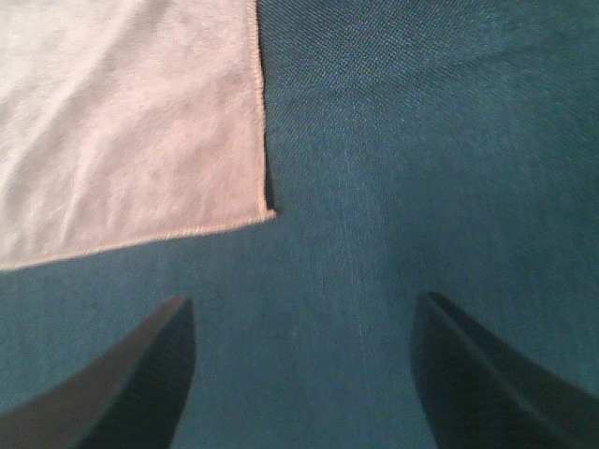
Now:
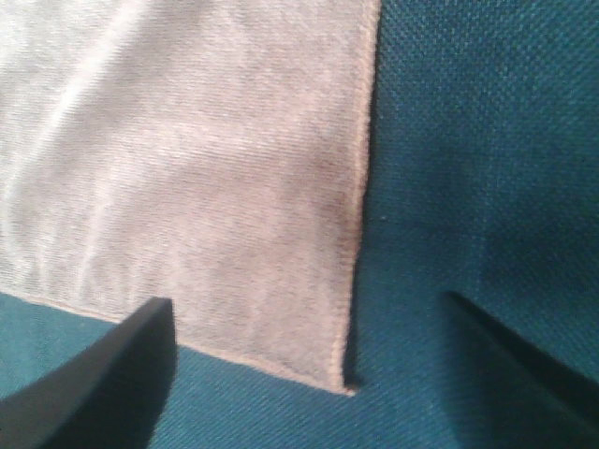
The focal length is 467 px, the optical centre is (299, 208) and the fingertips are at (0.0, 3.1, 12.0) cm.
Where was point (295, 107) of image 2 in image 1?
[217, 56]
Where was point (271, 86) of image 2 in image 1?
[202, 50]
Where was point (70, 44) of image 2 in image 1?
[65, 64]
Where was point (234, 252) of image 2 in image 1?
[187, 155]
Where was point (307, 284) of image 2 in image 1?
[237, 157]
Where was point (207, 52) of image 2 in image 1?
[162, 43]
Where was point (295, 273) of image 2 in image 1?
[229, 153]
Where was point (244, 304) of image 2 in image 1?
[196, 189]
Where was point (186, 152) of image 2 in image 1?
[151, 100]
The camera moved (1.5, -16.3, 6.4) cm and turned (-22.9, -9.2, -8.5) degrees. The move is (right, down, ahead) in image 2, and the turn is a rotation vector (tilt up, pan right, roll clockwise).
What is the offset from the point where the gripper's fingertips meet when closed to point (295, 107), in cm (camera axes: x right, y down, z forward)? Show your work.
In image 1: (217, 56)
Lens distortion: small
Corrected for the turn = (217, 56) rotated by (22.9, 9.2, 8.5) degrees = (328, -201)
Disparity in y = -201 - 107 = -308 px
Pixels from centre = -201 - 208 = -409 px
Depth = (focal length × move down - pixels from centre × move ahead) / disparity = (467 × (-16.3) - (-409) × 6.4) / (-308) = (-7612.1 - (-2617.6)) / (-308) = -4994.5 / (-308) = 16.2 cm
Right of the camera = (x - centre x) × depth / focal length = (295 - 299) × 16.2 / 467 = -0.1 cm
Down from the camera = (y - centre y) × depth / focal length = (107 - 208) × 16.2 / 467 = -3.5 cm
Offset = (right, down, depth) - fingertips = (-0.1, -3.5, 16.2) - (0.0, 3.1, 12.0) = (-0.1, -6.6, 4.2) cm
Is that point where the fingertips would close? no
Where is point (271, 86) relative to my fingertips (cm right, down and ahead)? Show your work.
In image 1: (202, 50)
Lens distortion: small
Corrected for the turn = (202, 50) rotated by (22.9, 9.2, 8.5) degrees = (310, -211)
Disparity in y = -211 - 86 = -297 px
Pixels from centre = -211 - 208 = -419 px
Depth = (focal length × move down - pixels from centre × move ahead) / disparity = (467 × (-16.3) - (-419) × 6.4) / (-297) = (-7612.1 - (-2681.6)) / (-297) = -4930.5 / (-297) = 16.6 cm
Right of the camera = (x - centre x) × depth / focal length = (271 - 299) × 16.6 / 467 = -1.0 cm
Down from the camera = (y - centre y) × depth / focal length = (86 - 208) × 16.6 / 467 = -4.3 cm
Offset = (right, down, depth) - fingertips = (-1.0, -4.3, 16.6) - (0.0, 3.1, 12.0) = (-1.0, -7.4, 4.6) cm
Is that point where the fingertips would close? no
